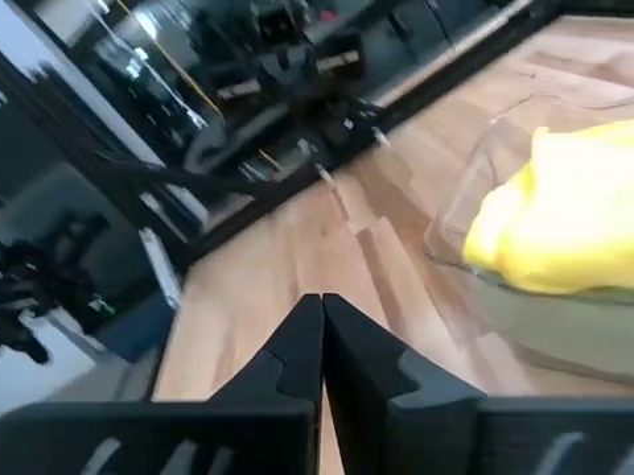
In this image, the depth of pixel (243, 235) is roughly 74.7 centimeters.
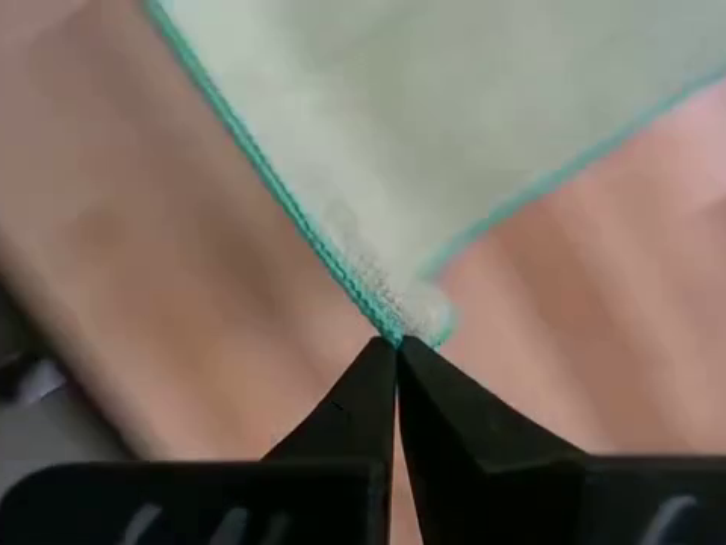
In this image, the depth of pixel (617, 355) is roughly 23.9 centimeters.
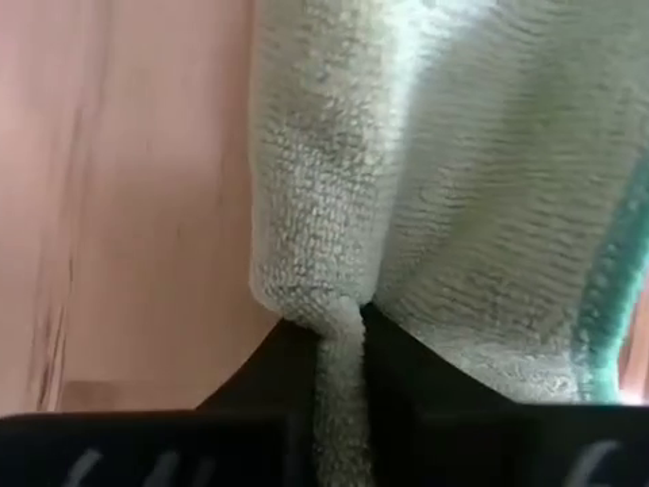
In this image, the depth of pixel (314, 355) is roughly 7.8 centimeters.
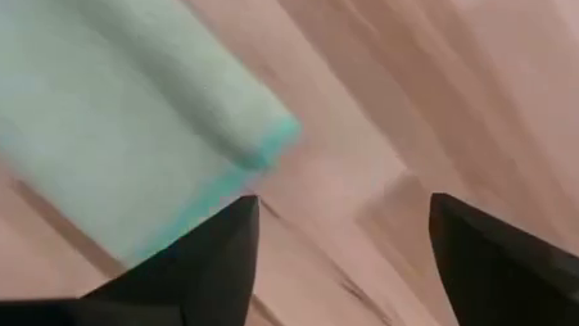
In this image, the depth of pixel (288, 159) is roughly 17.5 centimeters.
